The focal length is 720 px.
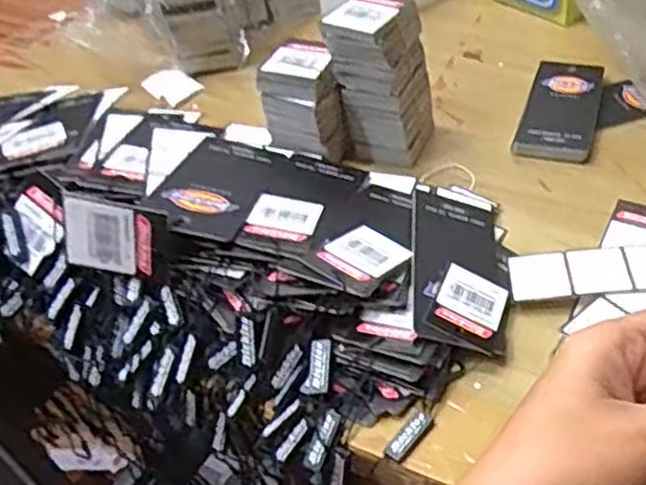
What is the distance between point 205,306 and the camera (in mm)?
379

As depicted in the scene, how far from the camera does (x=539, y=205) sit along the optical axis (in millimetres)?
440

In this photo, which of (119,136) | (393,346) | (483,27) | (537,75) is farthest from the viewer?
(483,27)

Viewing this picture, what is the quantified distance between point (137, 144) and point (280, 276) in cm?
14.0

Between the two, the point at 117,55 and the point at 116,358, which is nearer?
the point at 116,358

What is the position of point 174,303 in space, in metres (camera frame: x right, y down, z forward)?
(-0.070, 0.031, 0.385)

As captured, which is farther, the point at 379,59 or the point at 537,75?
the point at 537,75

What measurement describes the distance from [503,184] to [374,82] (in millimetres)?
101

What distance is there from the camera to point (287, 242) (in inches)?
15.18

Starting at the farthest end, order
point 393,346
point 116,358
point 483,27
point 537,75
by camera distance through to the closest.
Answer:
1. point 483,27
2. point 537,75
3. point 116,358
4. point 393,346

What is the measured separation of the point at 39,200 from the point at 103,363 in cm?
9.6

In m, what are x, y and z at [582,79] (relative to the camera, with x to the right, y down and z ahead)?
(0.191, -0.121, 0.517)

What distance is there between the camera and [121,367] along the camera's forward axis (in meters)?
0.390

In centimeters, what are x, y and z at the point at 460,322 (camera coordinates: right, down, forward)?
(6.8, 4.0, 35.4)

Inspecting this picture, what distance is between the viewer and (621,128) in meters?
0.485

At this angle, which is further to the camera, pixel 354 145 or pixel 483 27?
pixel 483 27

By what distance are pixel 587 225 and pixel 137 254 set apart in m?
0.250

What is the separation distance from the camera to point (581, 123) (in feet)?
1.579

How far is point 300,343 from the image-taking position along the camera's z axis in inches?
14.10

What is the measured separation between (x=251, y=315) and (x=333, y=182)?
11.5 cm

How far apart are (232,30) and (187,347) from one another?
304 millimetres

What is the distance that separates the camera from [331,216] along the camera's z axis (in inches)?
16.28

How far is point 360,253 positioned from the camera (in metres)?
0.379
